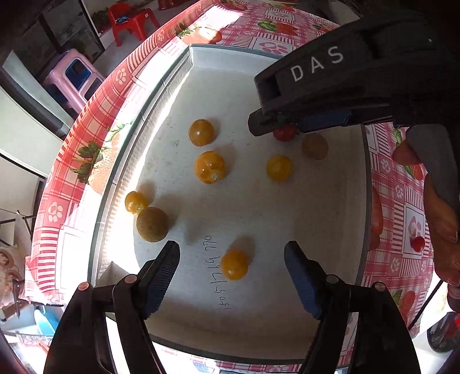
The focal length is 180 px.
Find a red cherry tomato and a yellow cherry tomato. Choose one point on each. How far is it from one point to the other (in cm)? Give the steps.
Red cherry tomato: pixel (285, 134), depth ≈ 14.5 cm
Yellow cherry tomato: pixel (210, 164), depth ≈ 12.7 cm
Difference in the image plane ≈ 7.0 cm
Depth difference = 14.5 − 12.7 = 1.8 cm
Straight-line distance = √(difference in the image plane² + depth difference²) = √(7.0² + 1.8²) = 7.2 cm
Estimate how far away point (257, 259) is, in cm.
13.4
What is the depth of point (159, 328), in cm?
10.2
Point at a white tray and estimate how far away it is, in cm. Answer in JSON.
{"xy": [318, 209], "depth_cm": 14.5}
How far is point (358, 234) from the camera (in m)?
0.120
